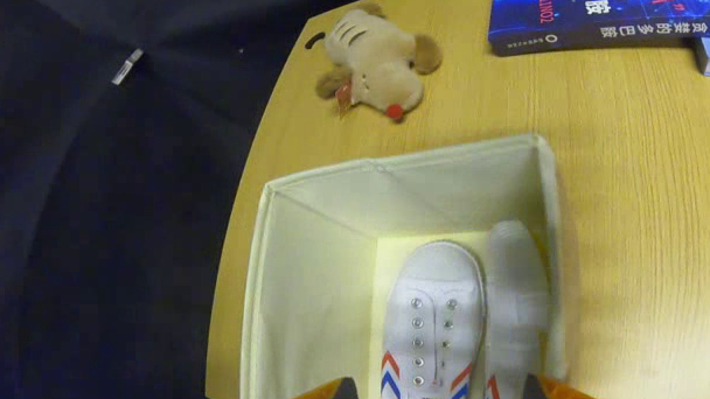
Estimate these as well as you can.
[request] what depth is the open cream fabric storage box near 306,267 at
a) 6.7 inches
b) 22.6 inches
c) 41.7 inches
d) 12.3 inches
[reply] d
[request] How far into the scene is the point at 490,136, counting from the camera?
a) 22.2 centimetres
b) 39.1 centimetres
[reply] b
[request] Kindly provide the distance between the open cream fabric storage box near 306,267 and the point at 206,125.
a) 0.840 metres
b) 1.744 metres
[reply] a
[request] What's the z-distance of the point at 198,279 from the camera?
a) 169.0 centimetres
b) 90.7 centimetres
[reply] b
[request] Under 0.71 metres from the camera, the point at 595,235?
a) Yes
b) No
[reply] a
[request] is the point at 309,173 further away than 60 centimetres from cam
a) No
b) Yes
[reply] a
